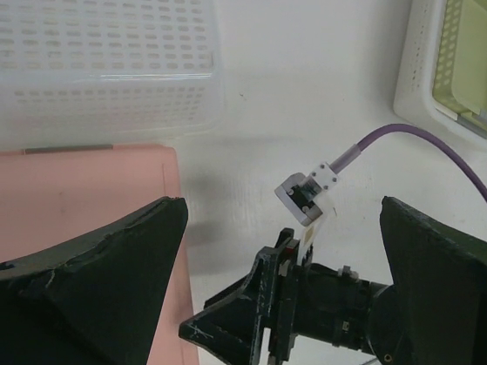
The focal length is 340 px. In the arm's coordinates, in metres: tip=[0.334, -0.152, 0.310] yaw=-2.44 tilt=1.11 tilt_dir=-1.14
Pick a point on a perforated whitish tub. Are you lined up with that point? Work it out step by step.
Perforated whitish tub: pixel (109, 41)
Going straight down, the gripper lands at: (167, 211)
Error right in the image ≈ -0.076 m
Error up in the image ≈ 0.145 m
Image right, in the arm's axes = (cos(yaw), sin(yaw)) = (cos(-2.44), sin(-2.44)) = (-0.764, -0.645)
Image up, in the arm's axes = (-sin(yaw), cos(yaw)) = (0.645, -0.764)
Move = error right * image right + error up * image up = -0.076 * (-0.764, -0.645) + 0.145 * (0.645, -0.764) = (0.152, -0.062) m
Target = tip + move = (0.334, -0.152) + (0.152, -0.062) = (0.486, -0.214) m
Length of the move = sqrt(0.152^2 + (-0.062)^2) = 0.164 m
Lined up (within 0.02 m)? 0.164 >= 0.02, so no
